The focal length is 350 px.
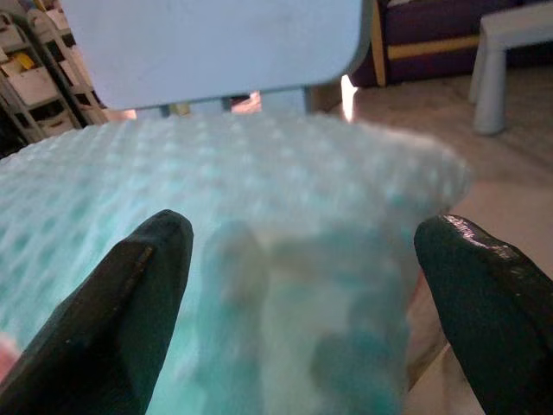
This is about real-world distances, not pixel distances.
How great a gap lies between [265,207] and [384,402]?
0.277 ft

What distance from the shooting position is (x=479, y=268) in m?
0.074

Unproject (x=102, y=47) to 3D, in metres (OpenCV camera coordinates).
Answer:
(-0.211, -0.191, 0.419)

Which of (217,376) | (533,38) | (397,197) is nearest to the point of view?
(217,376)

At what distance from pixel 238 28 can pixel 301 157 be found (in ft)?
0.641

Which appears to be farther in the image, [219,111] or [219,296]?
[219,111]

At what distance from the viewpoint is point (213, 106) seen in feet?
1.244

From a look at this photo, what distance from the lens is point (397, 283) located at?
140 mm

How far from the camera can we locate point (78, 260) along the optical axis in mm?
149

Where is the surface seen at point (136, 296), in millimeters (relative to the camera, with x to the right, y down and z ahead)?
(-27, 17, 66)

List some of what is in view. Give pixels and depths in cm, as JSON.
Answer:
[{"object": "pillow", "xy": [258, 260], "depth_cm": 13.1}]

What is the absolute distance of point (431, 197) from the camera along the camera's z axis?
19.0 centimetres

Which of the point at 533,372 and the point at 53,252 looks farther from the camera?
the point at 53,252

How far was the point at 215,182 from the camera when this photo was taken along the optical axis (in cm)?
17.1

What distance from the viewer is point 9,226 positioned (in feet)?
0.570

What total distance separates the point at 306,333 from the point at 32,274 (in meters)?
0.120

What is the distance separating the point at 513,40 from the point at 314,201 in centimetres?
104.0

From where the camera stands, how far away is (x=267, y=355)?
0.107m
